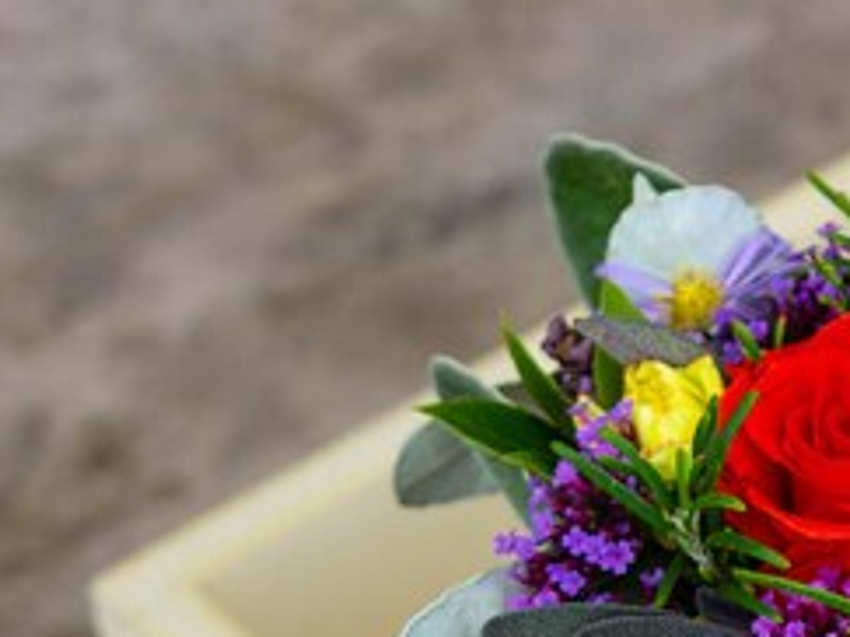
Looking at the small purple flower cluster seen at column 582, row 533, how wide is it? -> 2.8 centimeters.
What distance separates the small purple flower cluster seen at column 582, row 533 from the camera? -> 80.2 centimeters.
